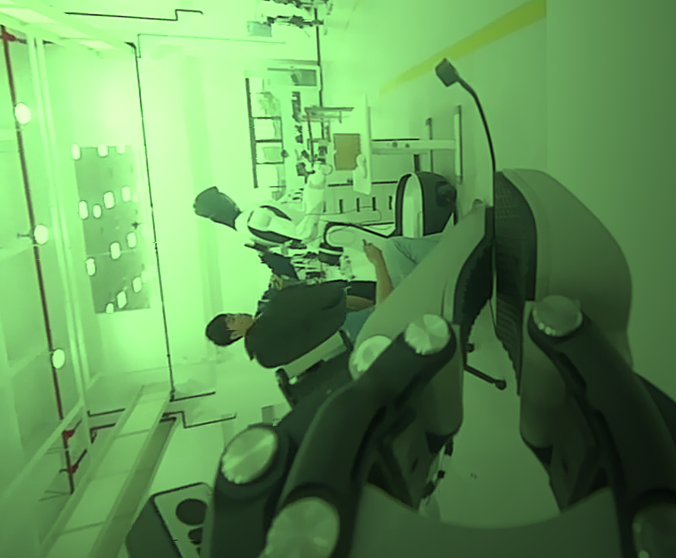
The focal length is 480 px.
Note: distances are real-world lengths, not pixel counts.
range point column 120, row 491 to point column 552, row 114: 6.9 meters
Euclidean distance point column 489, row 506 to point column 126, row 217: 5.7 meters
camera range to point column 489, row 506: 2.9 meters
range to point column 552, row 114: 0.5 meters
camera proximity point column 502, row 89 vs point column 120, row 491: point column 502, row 89
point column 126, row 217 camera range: 7.0 meters
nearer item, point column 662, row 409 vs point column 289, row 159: point column 662, row 409
